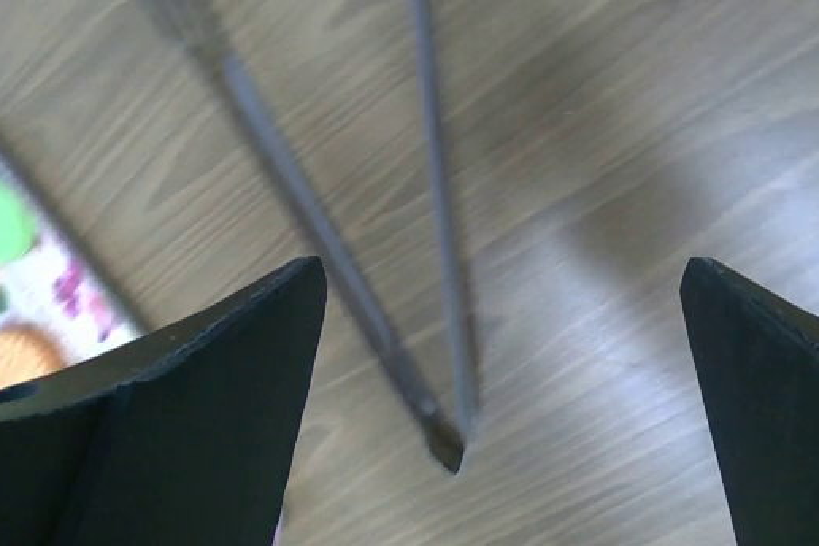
<question>Is the orange cookie at column 21, row 353 on the gripper's right or left side? Answer in JSON.</question>
<answer>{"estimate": "left"}</answer>
<question>Suppose you drive the end effector forward by 14 cm. Would you still come up short of the orange cookie at column 21, row 353? Answer in JSON.</question>
<answer>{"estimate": false}</answer>
<question>Determine whether the green cookie at column 10, row 227 is within 60 cm of the end-effector fingertips. Answer in JSON.</question>
<answer>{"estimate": true}</answer>
